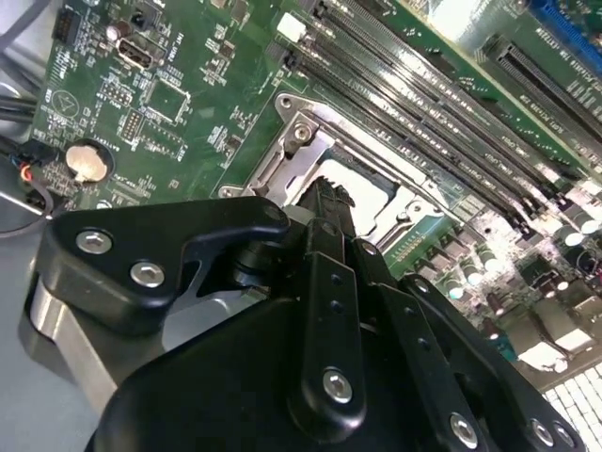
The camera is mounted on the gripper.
**What distance separates the surface at (372, 390) from the camera?**
Maybe 7.3 cm.

**Find which of the surface at (569, 417) and the surface at (150, 78) lies farther from the camera.**
The surface at (569, 417), it's more distant.

**What is the depth value of the surface at (433, 186)?**
18.1 cm or so.

